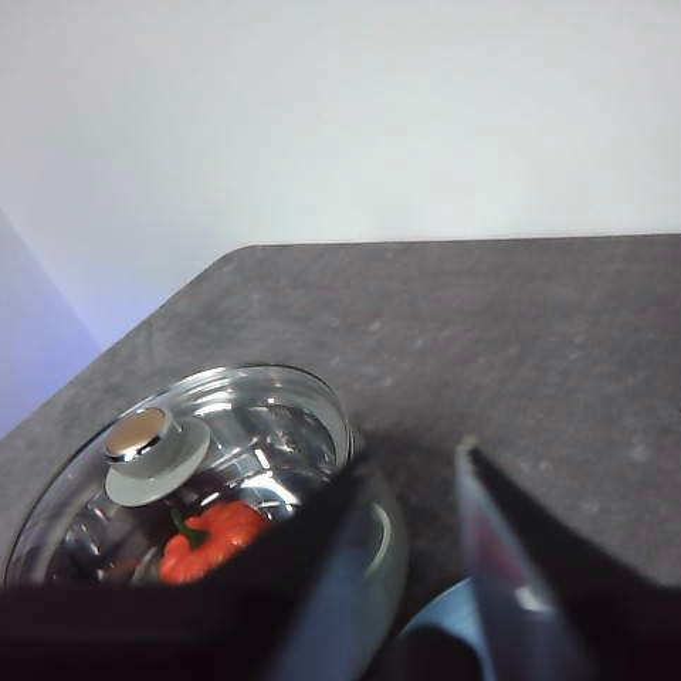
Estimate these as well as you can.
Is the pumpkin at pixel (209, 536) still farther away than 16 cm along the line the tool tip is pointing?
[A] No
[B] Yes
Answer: [B] Yes
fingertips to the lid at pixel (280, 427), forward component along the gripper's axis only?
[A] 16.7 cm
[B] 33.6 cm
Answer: [B] 33.6 cm
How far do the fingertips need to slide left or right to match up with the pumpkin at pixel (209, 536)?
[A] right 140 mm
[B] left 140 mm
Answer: [B] left 140 mm
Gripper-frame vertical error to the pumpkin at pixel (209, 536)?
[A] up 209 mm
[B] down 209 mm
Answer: [B] down 209 mm
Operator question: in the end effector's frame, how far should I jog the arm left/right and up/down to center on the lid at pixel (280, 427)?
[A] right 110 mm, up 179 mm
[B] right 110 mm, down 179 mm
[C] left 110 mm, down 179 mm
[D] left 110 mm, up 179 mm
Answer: [C] left 110 mm, down 179 mm
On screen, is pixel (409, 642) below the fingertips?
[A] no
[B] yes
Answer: [B] yes
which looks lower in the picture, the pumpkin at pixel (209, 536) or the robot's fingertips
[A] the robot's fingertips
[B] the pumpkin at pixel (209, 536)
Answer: [B] the pumpkin at pixel (209, 536)
